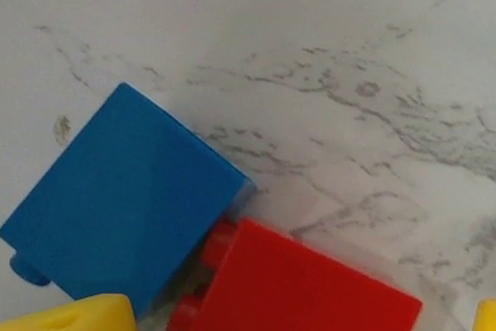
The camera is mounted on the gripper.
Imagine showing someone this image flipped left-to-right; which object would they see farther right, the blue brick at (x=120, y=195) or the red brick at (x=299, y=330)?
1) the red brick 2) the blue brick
2) the blue brick
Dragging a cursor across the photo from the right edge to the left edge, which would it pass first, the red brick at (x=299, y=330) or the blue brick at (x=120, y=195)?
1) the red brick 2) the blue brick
1) the red brick
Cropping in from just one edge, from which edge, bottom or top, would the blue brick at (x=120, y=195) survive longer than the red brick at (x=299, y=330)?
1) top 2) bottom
2) bottom
